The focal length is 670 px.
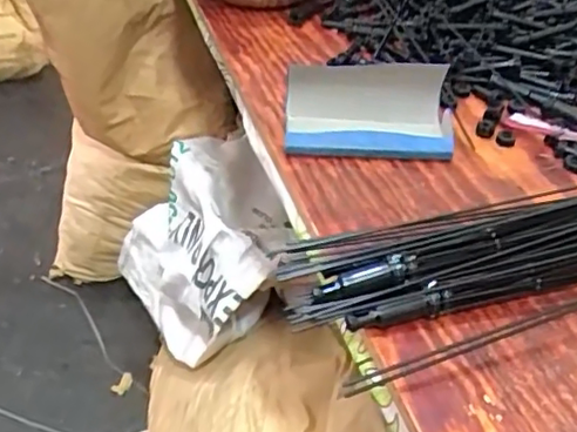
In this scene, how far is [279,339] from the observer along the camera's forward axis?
1009 mm

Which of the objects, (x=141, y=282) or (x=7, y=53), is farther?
(x=7, y=53)

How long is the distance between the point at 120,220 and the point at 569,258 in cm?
113.3

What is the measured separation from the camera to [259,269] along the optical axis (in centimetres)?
93.6

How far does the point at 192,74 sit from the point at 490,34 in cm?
67.3

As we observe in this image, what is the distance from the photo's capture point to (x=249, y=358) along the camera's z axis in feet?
3.22

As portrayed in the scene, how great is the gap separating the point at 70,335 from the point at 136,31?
2.269 feet

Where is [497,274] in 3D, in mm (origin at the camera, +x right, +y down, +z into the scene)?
(156, 43, 486)

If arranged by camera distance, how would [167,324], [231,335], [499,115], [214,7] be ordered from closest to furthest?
[499,115] < [214,7] < [231,335] < [167,324]

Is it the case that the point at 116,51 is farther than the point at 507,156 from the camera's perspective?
Yes

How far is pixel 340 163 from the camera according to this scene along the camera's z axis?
63.7cm

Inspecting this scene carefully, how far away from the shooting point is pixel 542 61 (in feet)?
2.44

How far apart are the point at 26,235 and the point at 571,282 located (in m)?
1.51

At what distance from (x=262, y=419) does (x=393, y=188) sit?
16.16 inches

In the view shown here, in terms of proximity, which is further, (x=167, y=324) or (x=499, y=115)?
(x=167, y=324)

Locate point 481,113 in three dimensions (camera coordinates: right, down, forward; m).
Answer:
(0.207, -0.110, 0.696)

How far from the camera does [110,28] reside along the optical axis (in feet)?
3.85

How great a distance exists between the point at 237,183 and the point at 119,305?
53.9 centimetres

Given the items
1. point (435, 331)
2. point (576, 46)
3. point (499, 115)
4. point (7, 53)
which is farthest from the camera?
point (7, 53)

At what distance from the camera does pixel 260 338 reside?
102.9 centimetres

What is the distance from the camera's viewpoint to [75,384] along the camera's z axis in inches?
54.64

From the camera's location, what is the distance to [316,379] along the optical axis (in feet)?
2.87

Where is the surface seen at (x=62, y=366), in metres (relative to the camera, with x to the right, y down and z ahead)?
(-0.466, 0.312, 1.443)
